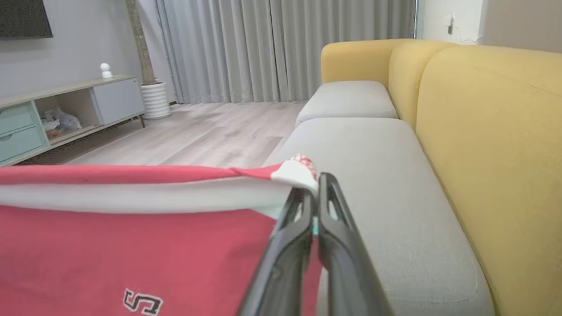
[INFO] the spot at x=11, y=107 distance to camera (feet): 6.3
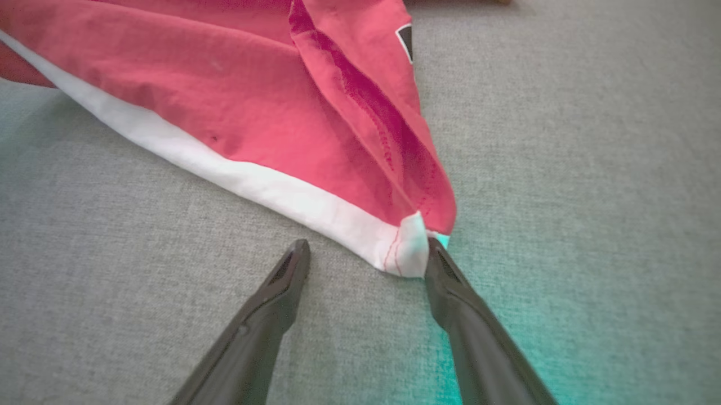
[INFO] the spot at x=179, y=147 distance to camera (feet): 0.4
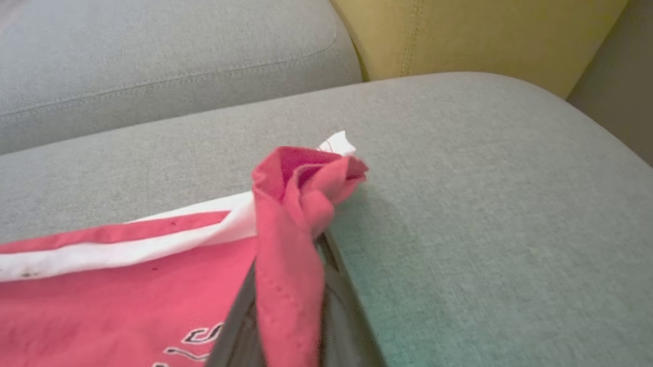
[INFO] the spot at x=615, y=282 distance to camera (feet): 0.6
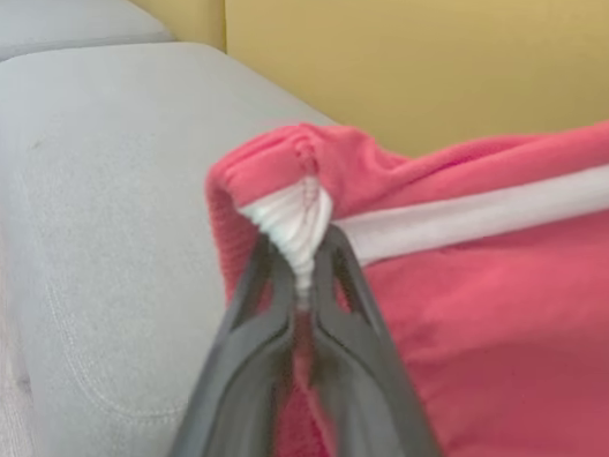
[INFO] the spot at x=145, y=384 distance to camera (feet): 1.6
